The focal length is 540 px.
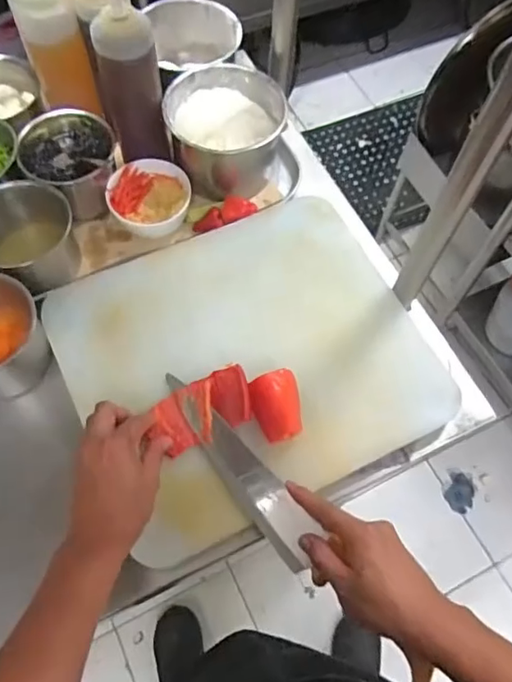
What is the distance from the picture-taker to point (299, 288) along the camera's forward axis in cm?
64.7

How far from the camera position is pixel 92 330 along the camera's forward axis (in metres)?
0.614

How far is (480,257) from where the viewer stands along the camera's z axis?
124.4cm

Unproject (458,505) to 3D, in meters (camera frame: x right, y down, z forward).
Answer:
(0.530, 0.431, 1.405)

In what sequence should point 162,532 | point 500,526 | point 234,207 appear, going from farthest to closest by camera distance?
point 500,526, point 234,207, point 162,532

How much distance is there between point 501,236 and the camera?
1.171 meters

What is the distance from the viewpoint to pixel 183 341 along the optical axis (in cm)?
61.8

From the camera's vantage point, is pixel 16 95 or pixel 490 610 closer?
pixel 16 95

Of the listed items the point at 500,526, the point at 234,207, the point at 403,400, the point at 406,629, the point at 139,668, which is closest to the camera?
the point at 406,629

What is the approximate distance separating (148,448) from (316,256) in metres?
0.309

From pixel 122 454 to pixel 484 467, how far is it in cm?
123.4

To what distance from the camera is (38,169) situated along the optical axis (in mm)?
667

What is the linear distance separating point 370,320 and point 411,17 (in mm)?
1826

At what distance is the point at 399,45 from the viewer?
2.038 metres

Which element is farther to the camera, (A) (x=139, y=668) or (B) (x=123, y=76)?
(A) (x=139, y=668)

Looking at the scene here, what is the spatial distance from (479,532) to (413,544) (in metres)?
0.171

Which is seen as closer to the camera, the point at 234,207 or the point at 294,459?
the point at 294,459

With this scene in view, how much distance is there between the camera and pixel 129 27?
572mm

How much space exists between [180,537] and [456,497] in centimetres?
108.2

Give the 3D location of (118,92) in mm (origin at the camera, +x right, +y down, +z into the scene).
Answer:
(-160, -291, 627)

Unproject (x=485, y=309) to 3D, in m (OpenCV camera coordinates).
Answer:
(0.574, -0.079, 1.343)

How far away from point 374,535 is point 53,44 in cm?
63.2

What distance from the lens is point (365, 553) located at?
1.508ft
